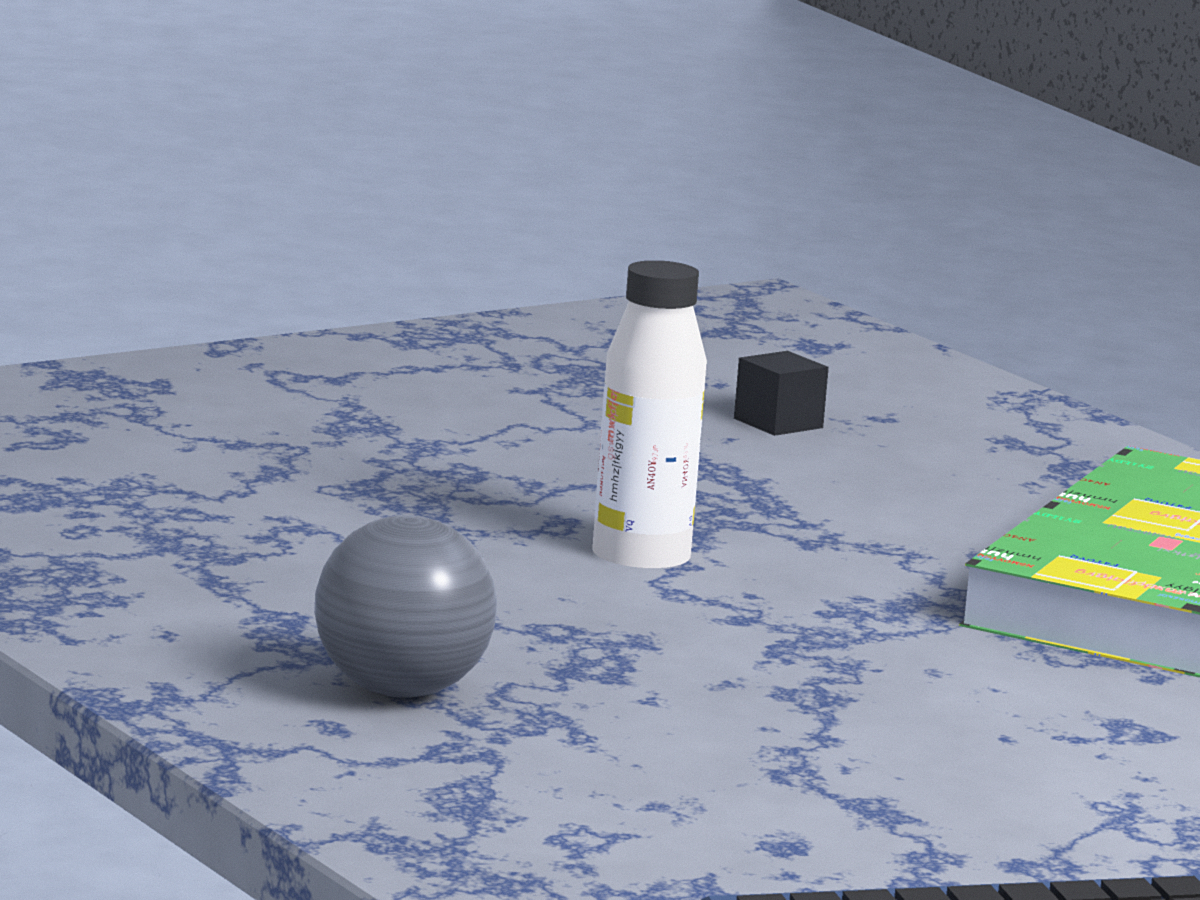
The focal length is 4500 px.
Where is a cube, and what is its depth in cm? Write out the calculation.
Location: (781, 393)
Endpoints: (736, 389), (825, 397)
Size in pixels = √((825 - 736)² + (397 - 389)²) = 89 px
True size ≈ 4.2 cm
Distance = focal length × true size / size in pixels = 4500 × 4.2 / 89 = 212.4 cm
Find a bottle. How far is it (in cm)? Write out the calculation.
Location: (651, 421)
Endpoints: (640, 567), (664, 261)
Size in pixels = √((664 - 640)² + (567 - 261)²) = 307 px
True size ≈ 13.0 cm
Distance = focal length × true size / size in pixels = 4500 × 13.0 / 307 = 190.6 cm
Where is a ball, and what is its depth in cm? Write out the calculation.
Location: (405, 606)
Endpoints: (341, 542), (469, 670)
Size in pixels = √((469 - 341)² + (670 - 542)²) = 181 px
True size ≈ 6.9 cm
Distance = focal length × true size / size in pixels = 4500 × 6.9 / 181 = 171.5 cm
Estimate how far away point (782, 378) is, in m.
2.105
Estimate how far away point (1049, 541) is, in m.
1.895
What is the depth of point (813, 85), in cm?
621.0
